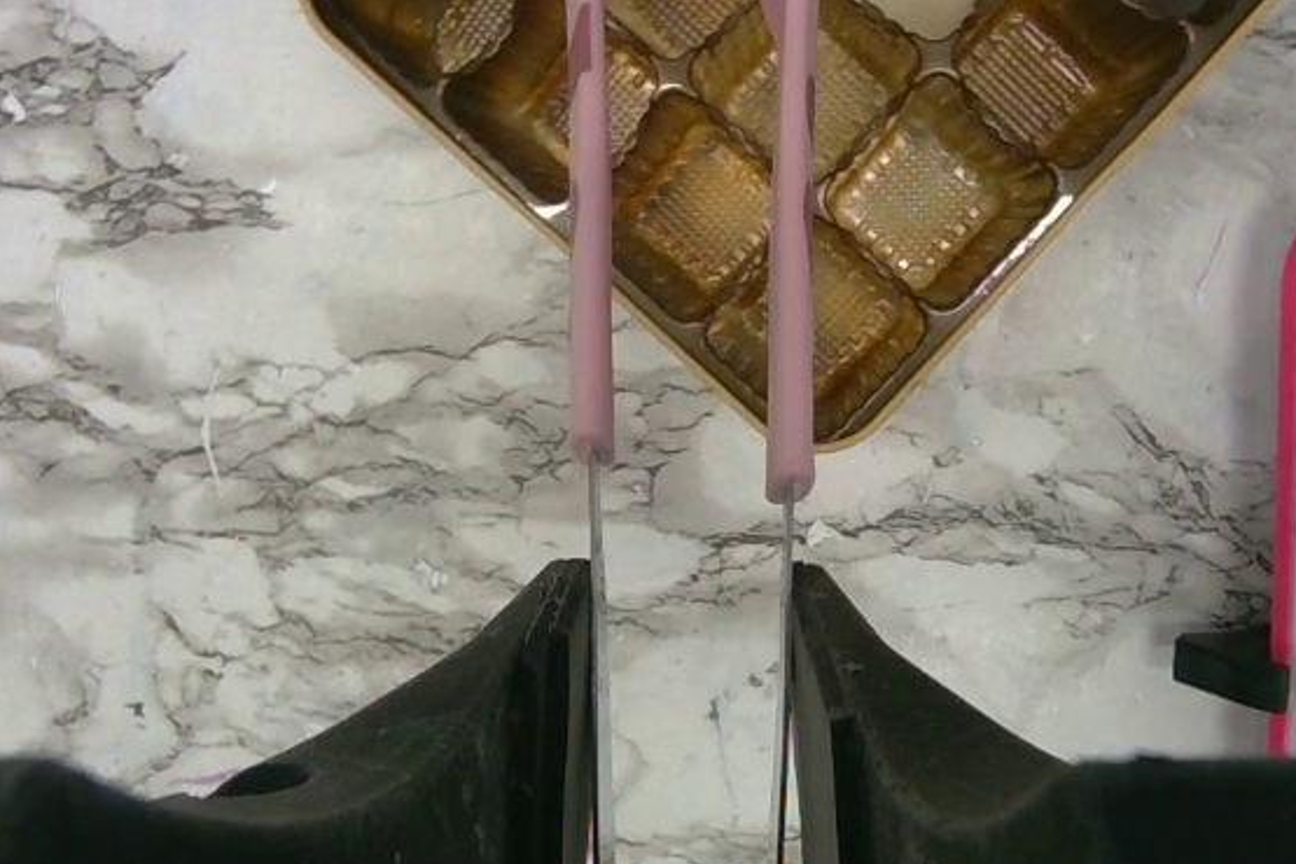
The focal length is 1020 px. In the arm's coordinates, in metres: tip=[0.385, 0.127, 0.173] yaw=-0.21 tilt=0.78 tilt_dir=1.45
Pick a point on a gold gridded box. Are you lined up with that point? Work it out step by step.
Gold gridded box: at (981, 124)
Where the gripper would land if it went straight down: (761, 462)
Offset right in the image: about 0.057 m
Offset up in the image: about 0.088 m
Image right, in the arm's axes = (cos(yaw), sin(yaw)) = (cos(-0.21), sin(-0.21)) = (0.978, -0.208)
Image up, in the arm's axes = (-sin(yaw), cos(yaw)) = (0.208, 0.978)
Move = offset right * image right + offset up * image up = 0.057 * (0.978, -0.208) + 0.088 * (0.208, 0.978) = (0.074, 0.074) m
New position = tip + move = (0.385, 0.127) + (0.074, 0.074) = (0.459, 0.201) m
Length of the move = sqrt(0.074^2 + 0.074^2) = 0.105 m
Lined up (within 0.02 m)? 0.105 >= 0.02, so no
